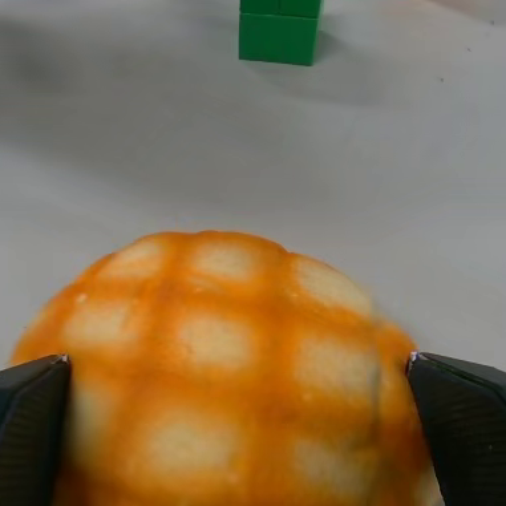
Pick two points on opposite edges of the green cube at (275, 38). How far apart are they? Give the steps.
Actual size ≈ 3.2 cm
Edges: (239, 36), (314, 42)
Size in the image = sqrt((314 - 239)^2 + (42 - 36)^2) = 75 px
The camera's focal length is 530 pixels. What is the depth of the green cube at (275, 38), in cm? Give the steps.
Distance = focal length * actual size / size in the image = 530 * 3.2 / 75 = 22.6 cm
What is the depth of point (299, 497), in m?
0.074
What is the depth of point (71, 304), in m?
0.101
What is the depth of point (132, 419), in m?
0.080
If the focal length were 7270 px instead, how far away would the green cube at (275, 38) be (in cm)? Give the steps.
Distance = focal length * actual size / size in the image = 7270 * 3.2 / 75 = 310.2 cm
